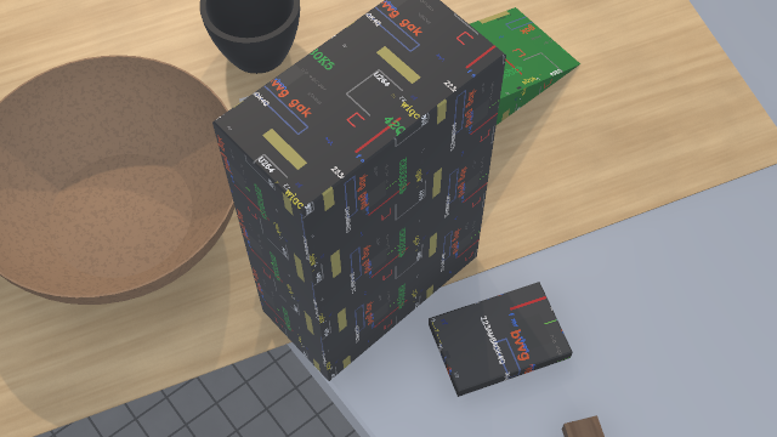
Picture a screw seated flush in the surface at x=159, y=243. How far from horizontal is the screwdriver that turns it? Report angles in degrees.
90

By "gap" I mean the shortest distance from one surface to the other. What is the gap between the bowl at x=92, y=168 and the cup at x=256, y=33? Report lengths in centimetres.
3.5

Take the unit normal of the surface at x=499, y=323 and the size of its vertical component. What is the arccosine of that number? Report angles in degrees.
0

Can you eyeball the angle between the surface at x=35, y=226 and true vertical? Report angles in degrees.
52

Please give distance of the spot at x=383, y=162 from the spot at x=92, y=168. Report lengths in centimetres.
27.3

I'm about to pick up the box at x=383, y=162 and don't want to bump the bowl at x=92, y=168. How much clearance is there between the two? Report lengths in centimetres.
2.9

